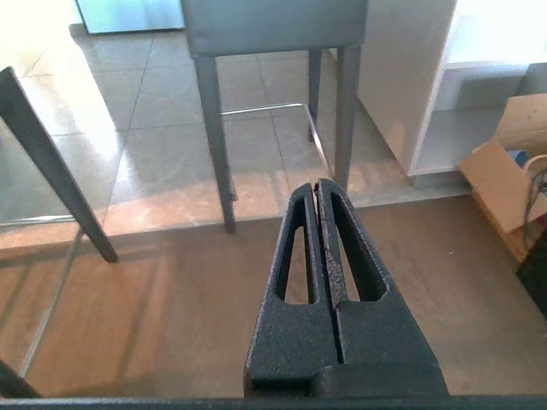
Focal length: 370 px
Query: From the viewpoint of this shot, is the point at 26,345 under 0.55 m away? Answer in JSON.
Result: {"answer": false}
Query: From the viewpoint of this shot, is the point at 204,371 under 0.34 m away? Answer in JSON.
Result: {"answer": false}
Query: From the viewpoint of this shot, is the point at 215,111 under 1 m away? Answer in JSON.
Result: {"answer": true}
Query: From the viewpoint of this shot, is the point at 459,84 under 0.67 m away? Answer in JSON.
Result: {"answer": false}
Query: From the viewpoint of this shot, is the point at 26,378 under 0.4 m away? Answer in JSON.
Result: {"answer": false}
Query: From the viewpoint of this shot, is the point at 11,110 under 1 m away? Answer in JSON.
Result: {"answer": true}
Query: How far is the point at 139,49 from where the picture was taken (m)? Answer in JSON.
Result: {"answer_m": 2.116}
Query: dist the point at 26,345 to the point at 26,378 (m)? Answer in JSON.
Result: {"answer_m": 0.085}
